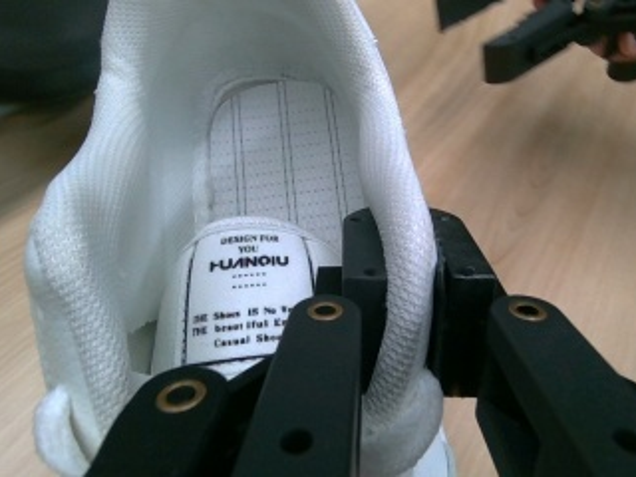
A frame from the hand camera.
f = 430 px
> Which would the camera see as farther away: the label at <243, 289> or point <187, 56>?
Options: the label at <243, 289> | point <187, 56>
point <187, 56>
> Report the depth value at point <50, 334>.
Options: 3.6 in | 2.1 in
3.6 in
> For this image, determine the depth of point <98, 58>.
Options: 64.1 in | 15.9 in | 31.9 in | 7.9 in
7.9 in
> Tell me the distance from the camera to point <577, 269>.
Options: 67.6 in | 36.2 in | 19.4 in | 10.4 in
10.4 in
> From where this photo was taken, how far away is point <515, 454>?
Options: 2.6 in | 1.5 in
2.6 in
